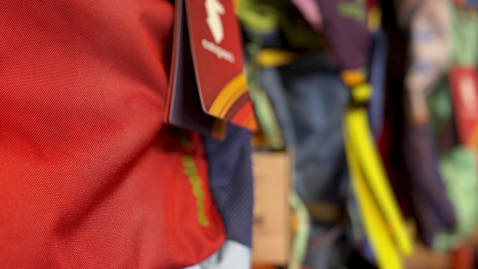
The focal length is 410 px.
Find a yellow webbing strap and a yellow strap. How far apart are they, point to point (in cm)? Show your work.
Yellow webbing strap: at (373, 181), depth ≈ 43.3 cm
Yellow strap: at (376, 174), depth ≈ 43.2 cm
Gap across the image ≈ 0.8 cm
Depth gap = 43.3 - 43.2 = 0.1 cm
Total distance = sqrt(gap across the image^2 + depth gap^2) = sqrt(0.8^2 + 0.1^2) = 0.8 cm
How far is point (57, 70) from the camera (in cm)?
23.0
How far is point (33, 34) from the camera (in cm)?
22.7
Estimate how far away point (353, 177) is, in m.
0.440
